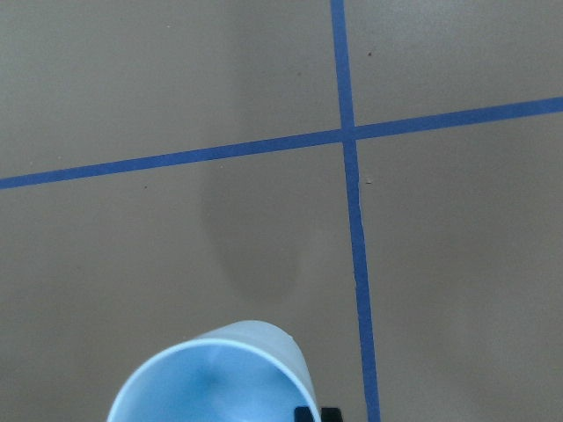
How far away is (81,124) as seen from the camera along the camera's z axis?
36.5 centimetres

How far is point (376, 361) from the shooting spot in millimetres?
302

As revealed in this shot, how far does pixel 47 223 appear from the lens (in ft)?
1.232

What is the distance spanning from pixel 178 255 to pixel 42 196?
148 mm

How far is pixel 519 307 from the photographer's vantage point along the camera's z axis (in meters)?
0.278

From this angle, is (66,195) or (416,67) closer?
(416,67)

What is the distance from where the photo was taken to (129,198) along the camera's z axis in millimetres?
353

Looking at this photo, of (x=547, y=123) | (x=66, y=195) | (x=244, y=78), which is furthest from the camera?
(x=66, y=195)

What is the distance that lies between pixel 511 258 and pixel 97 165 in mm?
341

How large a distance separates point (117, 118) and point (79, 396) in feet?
0.832

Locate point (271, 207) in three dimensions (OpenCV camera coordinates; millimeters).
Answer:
(-8, -2, 321)

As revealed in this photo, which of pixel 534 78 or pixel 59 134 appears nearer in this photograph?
pixel 534 78

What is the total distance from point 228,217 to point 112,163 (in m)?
0.119

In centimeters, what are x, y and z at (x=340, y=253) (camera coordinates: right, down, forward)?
(4.5, 3.3, 30.8)

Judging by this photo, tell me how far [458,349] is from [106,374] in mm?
294

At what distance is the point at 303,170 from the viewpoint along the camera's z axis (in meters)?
0.315

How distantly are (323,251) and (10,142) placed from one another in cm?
31.6

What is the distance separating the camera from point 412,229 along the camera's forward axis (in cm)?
29.5

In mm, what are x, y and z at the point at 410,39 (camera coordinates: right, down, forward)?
(93, -124, 294)

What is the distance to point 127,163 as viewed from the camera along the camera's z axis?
35.4cm

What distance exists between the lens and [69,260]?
370 mm

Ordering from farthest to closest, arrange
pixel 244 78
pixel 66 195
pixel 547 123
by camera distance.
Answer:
pixel 66 195, pixel 244 78, pixel 547 123
